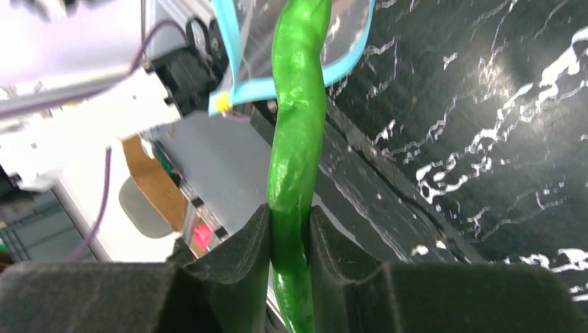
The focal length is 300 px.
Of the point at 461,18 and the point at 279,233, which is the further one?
the point at 461,18

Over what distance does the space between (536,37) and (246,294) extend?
298 mm

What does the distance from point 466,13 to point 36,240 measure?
2.490 m

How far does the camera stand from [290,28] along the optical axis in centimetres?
12.8

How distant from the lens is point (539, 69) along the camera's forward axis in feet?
0.815

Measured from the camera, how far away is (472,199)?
33.0cm

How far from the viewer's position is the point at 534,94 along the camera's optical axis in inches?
10.11

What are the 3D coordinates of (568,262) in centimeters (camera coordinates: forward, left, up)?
(29.1, -27.0, -9.4)

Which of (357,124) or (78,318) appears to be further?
(357,124)

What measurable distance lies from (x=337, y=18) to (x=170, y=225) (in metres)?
1.147

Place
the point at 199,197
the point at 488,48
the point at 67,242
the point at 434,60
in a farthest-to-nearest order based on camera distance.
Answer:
the point at 67,242
the point at 199,197
the point at 434,60
the point at 488,48

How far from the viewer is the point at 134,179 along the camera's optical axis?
1.300 metres

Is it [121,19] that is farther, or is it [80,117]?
[121,19]

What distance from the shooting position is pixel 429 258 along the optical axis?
0.403 meters

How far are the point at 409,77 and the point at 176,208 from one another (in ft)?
3.826

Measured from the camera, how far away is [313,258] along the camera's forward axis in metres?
0.112

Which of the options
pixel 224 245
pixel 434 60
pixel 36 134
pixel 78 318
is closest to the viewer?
pixel 78 318

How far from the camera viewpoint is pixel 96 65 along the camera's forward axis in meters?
0.659

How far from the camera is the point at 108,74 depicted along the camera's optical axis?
0.693 meters

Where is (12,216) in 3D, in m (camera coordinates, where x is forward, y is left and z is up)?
(0.341, 0.322, -0.057)

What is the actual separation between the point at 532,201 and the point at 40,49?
0.797m

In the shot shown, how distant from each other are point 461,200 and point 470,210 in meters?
0.014

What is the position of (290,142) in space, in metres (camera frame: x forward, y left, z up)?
(0.126, 0.002, 0.010)
